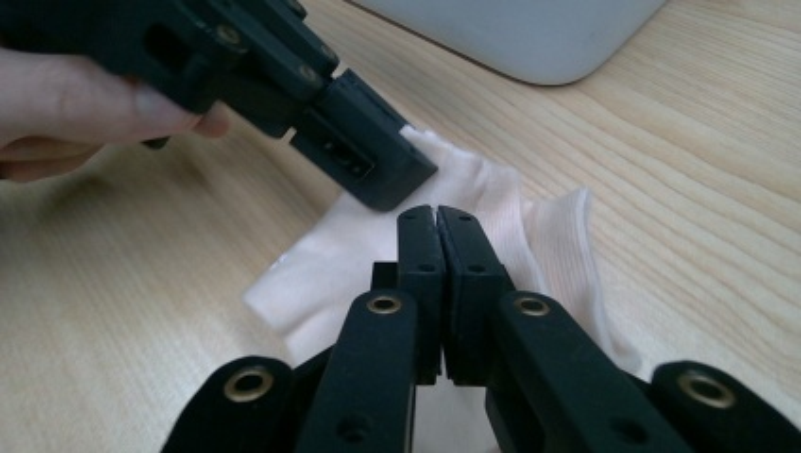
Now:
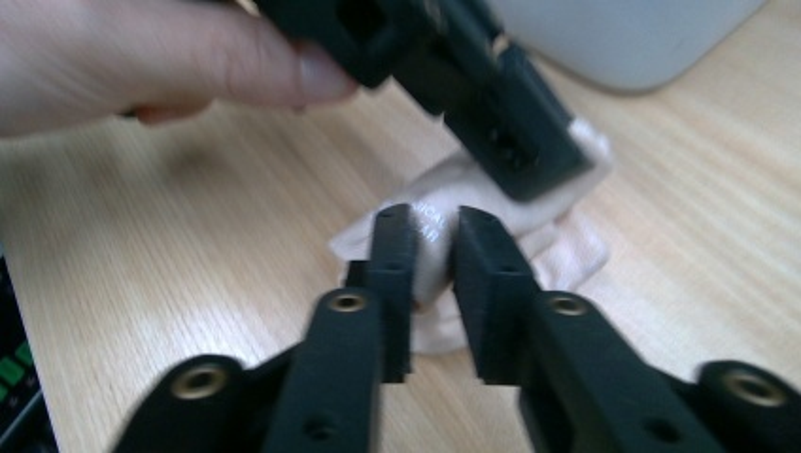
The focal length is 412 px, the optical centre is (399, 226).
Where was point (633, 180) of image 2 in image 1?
[564, 169]
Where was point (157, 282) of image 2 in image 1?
[94, 318]
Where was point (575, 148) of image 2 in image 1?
moved
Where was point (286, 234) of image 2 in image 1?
[225, 256]
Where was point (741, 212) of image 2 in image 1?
[667, 189]
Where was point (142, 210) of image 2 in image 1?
[78, 247]
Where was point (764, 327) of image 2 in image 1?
[694, 297]
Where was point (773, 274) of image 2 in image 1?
[700, 246]
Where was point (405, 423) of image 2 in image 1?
hidden
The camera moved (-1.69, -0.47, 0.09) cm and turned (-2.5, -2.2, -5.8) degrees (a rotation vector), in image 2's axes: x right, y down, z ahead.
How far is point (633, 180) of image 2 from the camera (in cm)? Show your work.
Same point in image 1: (564, 169)
Lens distortion: small
Without the rotation = (564, 169) rotated by (2.5, 2.2, 5.8) degrees = (590, 168)
Parallax in x = 590 − 633 = -43 px
Pixels from centre = 590 − 399 = 191 px
Depth = (focal length × move right − pixels from centre × move ahead) ÷ parallax = (412 × (-1.69) − 191 × 0.09) ÷ (-43) = (-696.28 − 17.19) ÷ (-43) = -713.47 ÷ (-43) = 16.6 cm
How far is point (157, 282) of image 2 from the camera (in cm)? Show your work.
Same point in image 1: (94, 318)
Lens distortion: small
Without the rotation = (94, 318) rotated by (2.5, 2.2, 5.8) degrees = (113, 268)
Parallax in x = 113 − 157 = -44 px
Pixels from centre = 113 − 399 = -286 px
Depth = (focal length × move right − pixels from centre × move ahead) ÷ parallax = (412 × (-1.69) − (-286) × 0.09) ÷ (-44) = (-696.28 − (-25.74)) ÷ (-44) = -670.54 ÷ (-44) = 15.2 cm
